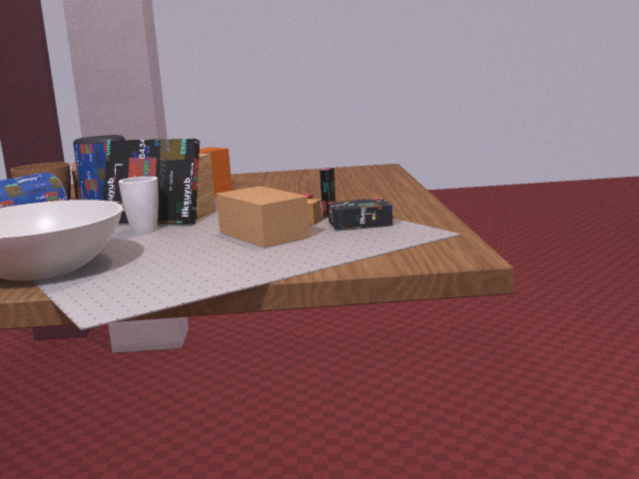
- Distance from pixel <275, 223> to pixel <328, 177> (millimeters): 149 mm
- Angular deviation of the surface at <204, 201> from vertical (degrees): 0°
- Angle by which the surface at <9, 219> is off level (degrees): 65°
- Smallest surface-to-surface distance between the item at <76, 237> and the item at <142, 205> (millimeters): 57 mm
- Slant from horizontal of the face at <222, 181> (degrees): 90°
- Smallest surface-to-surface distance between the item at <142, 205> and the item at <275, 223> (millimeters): 85 mm
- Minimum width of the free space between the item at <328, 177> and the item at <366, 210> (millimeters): 28 mm
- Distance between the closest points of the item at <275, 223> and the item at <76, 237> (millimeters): 122 mm
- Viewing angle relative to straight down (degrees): 76°
